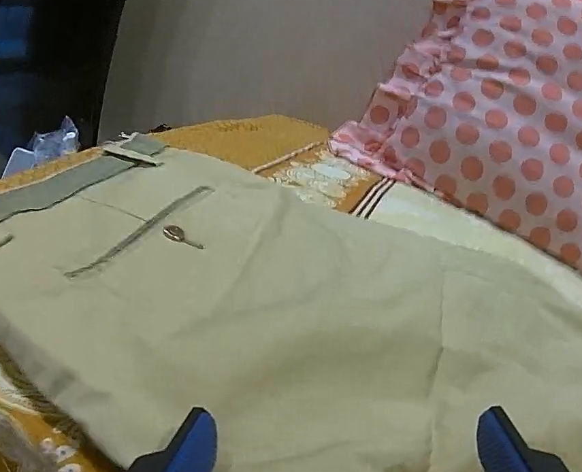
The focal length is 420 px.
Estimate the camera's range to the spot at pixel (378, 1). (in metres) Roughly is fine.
0.58
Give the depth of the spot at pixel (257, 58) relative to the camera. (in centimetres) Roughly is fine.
68
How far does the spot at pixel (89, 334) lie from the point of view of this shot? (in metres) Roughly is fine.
0.14
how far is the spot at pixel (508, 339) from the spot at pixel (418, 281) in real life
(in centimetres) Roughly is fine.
6
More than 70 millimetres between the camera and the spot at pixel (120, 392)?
yep
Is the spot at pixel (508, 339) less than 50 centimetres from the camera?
yep
